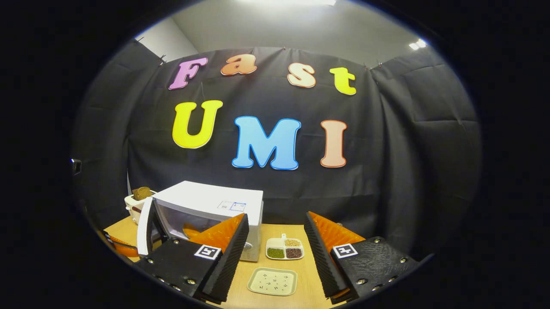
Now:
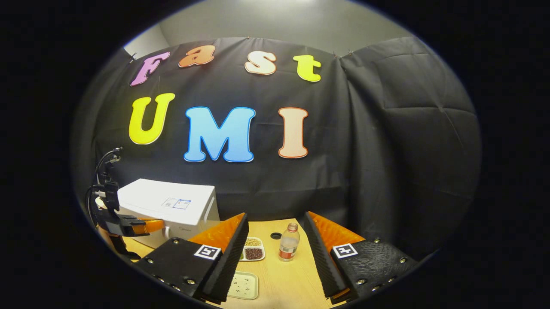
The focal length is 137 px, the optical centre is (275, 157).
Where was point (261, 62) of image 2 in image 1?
[301, 75]
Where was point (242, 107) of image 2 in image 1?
[289, 119]
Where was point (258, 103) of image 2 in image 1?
[302, 115]
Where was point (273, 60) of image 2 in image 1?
[312, 72]
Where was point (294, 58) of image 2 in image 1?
[331, 71]
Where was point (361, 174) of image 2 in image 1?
[392, 183]
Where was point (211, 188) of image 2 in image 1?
[261, 192]
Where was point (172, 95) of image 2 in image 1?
[220, 103]
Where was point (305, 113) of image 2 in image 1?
[344, 126]
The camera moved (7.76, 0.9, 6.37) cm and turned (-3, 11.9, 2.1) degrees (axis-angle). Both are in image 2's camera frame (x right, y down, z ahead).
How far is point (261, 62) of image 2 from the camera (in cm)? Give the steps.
In image 1: (301, 75)
Lens distortion: too large to triangulate
Estimated depth: about 58.8 cm
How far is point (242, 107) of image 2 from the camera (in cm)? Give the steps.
In image 1: (289, 119)
Lens distortion: too large to triangulate
Estimated depth: about 59.2 cm
